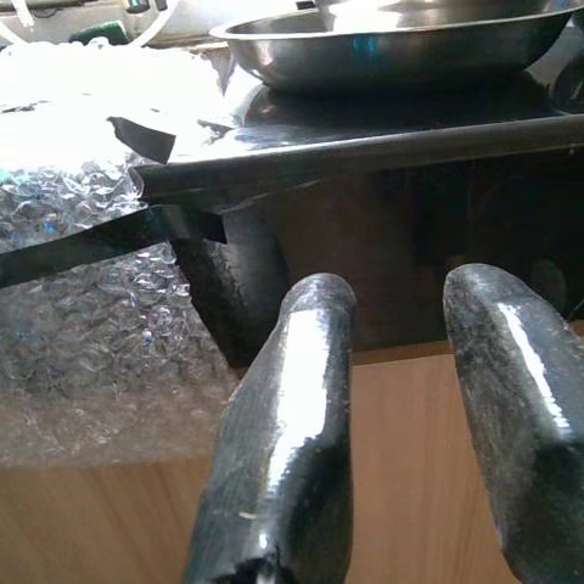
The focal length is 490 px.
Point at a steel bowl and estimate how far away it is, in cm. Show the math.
Location: (290, 51)
Endpoints: (233, 55), (553, 42)
Span in the image = sqrt((553 - 233)^2 + (55 - 42)^2) = 320 px
Actual span ≈ 15.4 cm
Depth = focal length * actual span / span in the image = 490 * 15.4 / 320 = 23.6 cm
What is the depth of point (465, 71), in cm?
21.5
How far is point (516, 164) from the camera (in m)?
0.196
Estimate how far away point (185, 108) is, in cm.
19.4
